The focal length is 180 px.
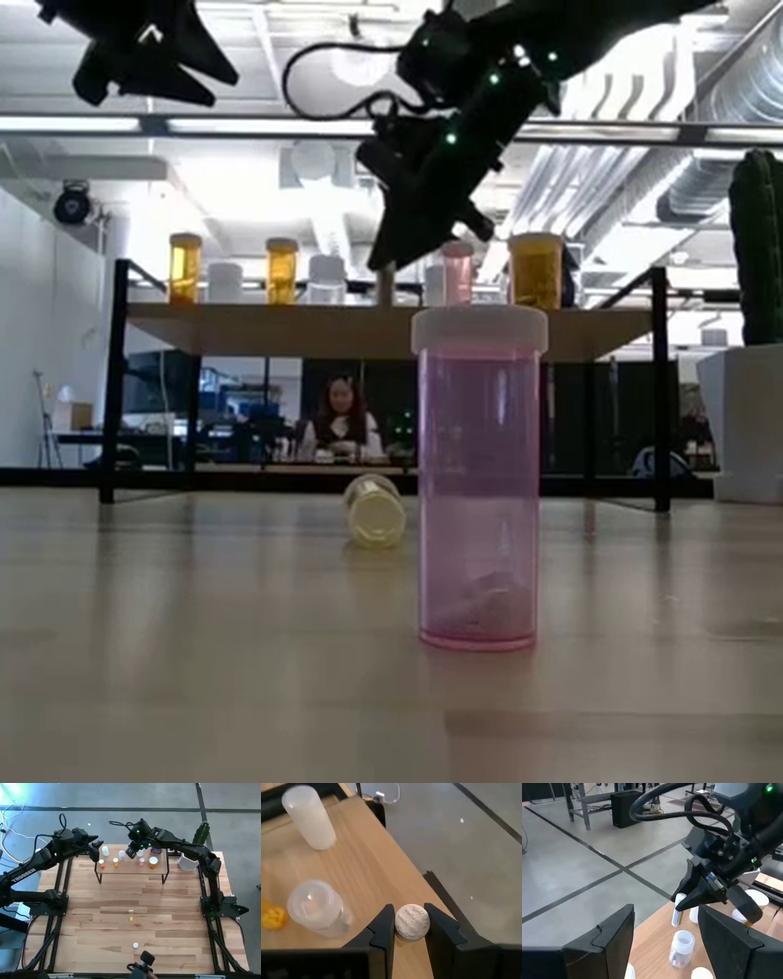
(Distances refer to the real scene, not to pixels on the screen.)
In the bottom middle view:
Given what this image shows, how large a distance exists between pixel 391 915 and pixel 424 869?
1.27 metres

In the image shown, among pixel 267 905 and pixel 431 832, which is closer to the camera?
pixel 267 905

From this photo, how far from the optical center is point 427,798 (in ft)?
5.39

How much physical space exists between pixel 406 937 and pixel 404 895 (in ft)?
0.33

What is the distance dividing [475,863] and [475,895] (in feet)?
0.85

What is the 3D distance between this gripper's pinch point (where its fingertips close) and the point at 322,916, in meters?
0.06

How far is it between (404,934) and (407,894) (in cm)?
10.2

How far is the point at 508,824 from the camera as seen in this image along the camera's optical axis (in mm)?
1521

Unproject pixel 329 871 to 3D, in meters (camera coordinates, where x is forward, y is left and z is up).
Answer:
(0.193, 0.067, 0.010)

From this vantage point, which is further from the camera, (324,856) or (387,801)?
(387,801)

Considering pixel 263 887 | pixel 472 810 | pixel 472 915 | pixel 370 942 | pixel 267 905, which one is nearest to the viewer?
pixel 370 942

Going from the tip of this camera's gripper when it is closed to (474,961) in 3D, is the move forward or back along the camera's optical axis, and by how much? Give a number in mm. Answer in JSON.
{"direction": "back", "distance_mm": 61}

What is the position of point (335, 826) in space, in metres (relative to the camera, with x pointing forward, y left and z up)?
(0.218, 0.070, 0.067)

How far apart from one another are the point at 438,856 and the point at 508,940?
73.9 centimetres

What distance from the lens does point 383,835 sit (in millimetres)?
215

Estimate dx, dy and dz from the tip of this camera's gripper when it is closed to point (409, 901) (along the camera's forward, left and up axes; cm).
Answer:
(7.3, -0.7, -0.2)

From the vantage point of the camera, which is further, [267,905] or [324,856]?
[324,856]

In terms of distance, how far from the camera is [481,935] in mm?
1134

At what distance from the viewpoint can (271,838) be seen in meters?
0.21

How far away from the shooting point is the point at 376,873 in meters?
0.19

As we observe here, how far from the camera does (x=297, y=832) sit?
0.21 metres

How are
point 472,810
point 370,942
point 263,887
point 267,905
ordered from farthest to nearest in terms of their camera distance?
point 472,810 → point 263,887 → point 267,905 → point 370,942

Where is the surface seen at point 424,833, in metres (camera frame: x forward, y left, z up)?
(1.469, -0.275, 0.393)

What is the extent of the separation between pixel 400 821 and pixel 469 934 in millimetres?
1552

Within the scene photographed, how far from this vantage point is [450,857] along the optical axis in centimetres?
137.8

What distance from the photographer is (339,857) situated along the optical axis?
0.20m

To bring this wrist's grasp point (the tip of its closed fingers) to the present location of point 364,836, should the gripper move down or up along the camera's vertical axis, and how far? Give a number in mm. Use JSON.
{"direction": "up", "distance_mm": 72}
